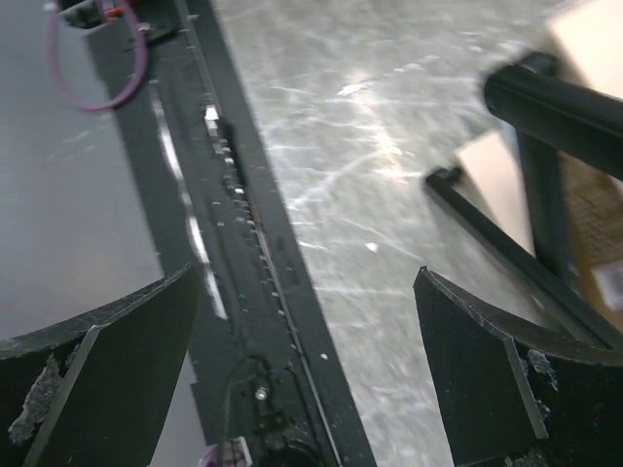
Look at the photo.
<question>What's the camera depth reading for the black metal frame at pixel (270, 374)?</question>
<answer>~39.9 centimeters</answer>
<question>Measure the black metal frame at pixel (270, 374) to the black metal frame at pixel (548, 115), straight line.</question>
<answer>~34.5 centimeters</answer>
